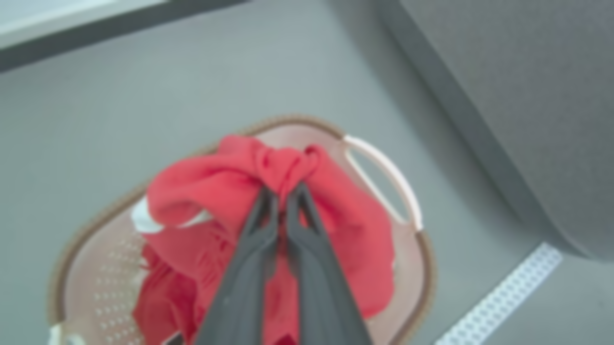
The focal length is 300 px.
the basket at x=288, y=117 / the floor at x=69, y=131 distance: 12.0 inches.
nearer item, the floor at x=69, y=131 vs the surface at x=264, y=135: The surface at x=264, y=135.
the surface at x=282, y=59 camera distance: 19.4 inches.
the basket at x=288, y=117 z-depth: 11.8 inches.
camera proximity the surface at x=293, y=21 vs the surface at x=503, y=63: The surface at x=503, y=63.
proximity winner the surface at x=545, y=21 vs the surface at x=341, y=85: The surface at x=545, y=21.
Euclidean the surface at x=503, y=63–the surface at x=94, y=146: 20.5 inches.
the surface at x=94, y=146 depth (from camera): 14.5 inches.
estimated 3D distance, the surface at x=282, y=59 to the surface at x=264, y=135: 9.7 inches.
